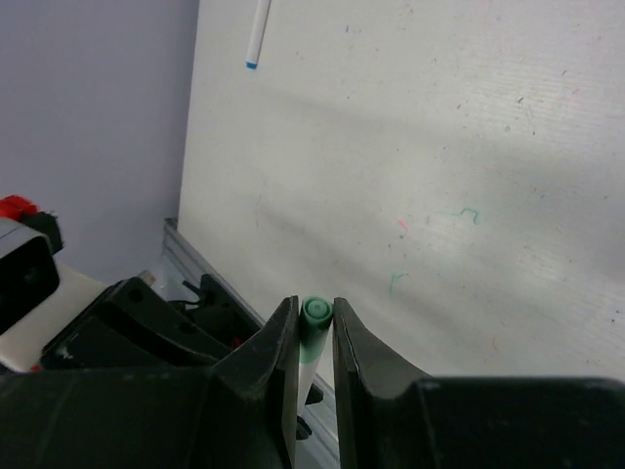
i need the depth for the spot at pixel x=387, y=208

33.6 cm

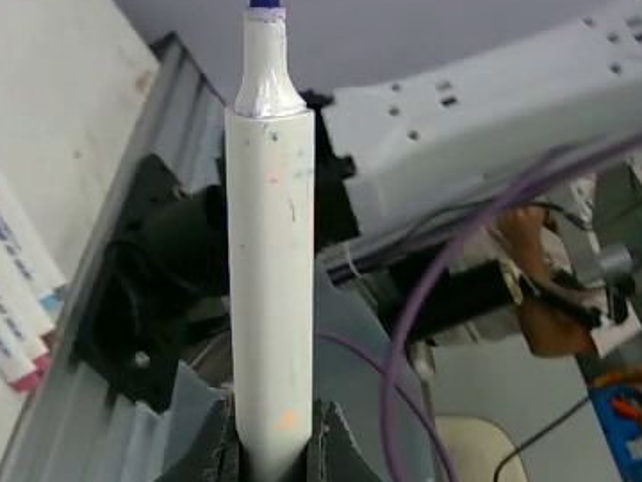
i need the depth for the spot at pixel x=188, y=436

41.2 cm

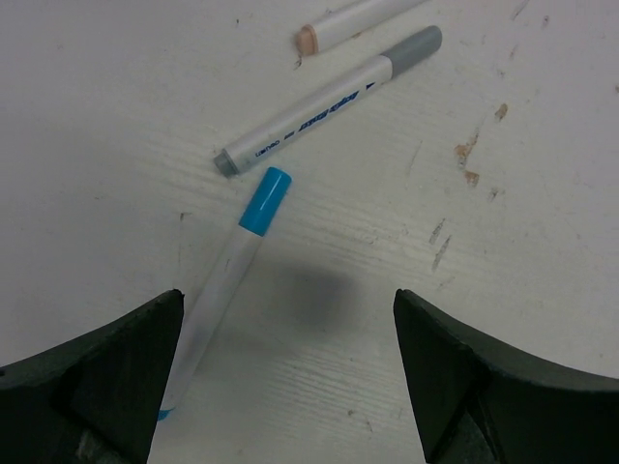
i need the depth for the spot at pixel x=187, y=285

17.1 cm

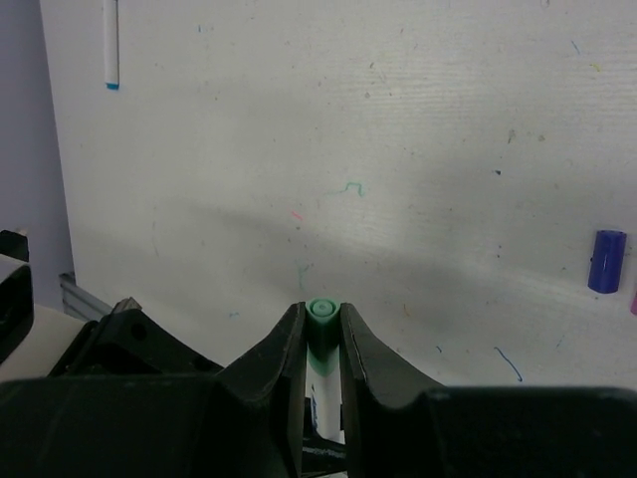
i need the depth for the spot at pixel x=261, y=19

30.2 cm

